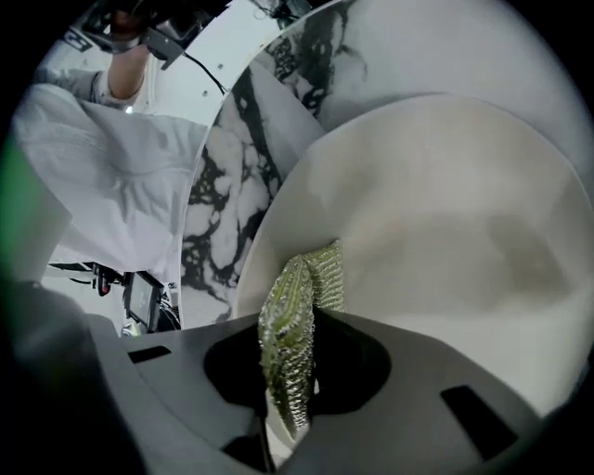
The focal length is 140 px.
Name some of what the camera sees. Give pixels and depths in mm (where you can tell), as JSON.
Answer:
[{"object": "scrubber", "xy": [311, 277]}, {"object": "tabletop", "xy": [218, 228], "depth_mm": 85}, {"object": "pan", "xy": [446, 214]}]

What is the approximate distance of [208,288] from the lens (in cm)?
8.6

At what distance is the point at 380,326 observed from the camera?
0.07m

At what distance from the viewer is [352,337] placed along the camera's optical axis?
0.208 feet

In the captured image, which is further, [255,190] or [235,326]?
[255,190]

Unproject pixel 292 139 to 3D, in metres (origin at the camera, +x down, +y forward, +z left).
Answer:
(-0.093, 0.115, 0.006)

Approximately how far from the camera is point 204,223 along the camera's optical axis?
0.252 feet

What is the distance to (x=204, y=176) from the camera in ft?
0.23

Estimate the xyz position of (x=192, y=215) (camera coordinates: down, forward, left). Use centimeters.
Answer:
(-1.4, 7.0, 6.2)

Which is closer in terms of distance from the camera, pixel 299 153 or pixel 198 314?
pixel 198 314

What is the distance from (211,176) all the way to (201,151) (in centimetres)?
1.6

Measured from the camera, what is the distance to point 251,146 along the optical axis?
88 mm

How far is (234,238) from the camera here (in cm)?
9.6

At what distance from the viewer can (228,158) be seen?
0.08m

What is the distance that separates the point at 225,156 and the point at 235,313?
0.12 meters

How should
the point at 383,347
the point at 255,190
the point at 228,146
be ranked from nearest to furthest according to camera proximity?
1. the point at 383,347
2. the point at 228,146
3. the point at 255,190

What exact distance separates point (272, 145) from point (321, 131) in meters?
0.08

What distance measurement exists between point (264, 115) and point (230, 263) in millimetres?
116
